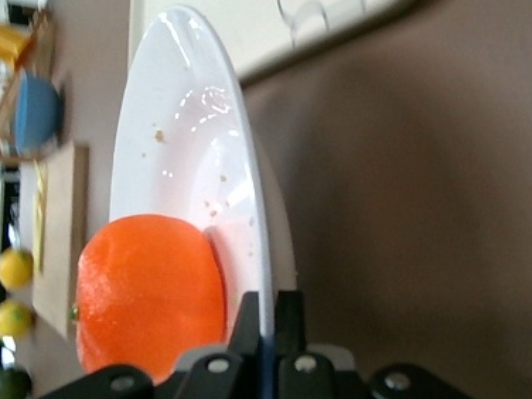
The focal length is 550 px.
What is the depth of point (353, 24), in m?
0.227
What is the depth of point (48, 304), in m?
0.780
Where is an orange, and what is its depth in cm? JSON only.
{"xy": [150, 295], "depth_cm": 21.1}
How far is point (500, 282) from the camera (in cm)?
16.3
